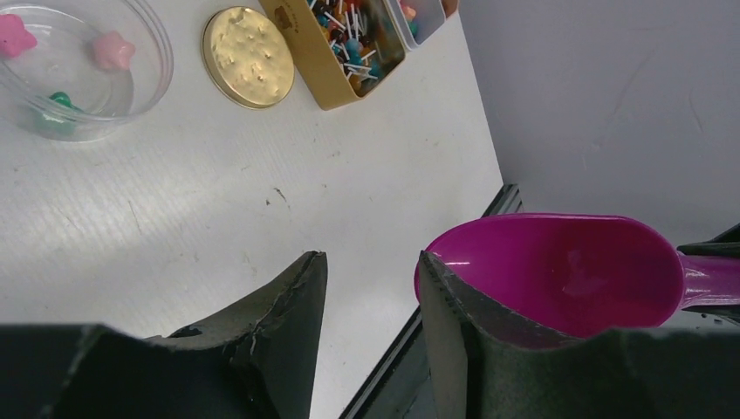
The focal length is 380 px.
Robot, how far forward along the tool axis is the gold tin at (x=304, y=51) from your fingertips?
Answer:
25.8 centimeters.
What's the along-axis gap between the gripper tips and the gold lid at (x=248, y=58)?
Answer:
21.7 centimeters.
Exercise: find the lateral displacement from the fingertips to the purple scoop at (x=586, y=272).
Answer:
10.4 centimeters to the right.
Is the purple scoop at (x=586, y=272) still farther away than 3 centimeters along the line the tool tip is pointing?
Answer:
No.
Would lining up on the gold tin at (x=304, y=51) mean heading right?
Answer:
No.
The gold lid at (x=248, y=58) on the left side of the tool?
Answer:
Yes.
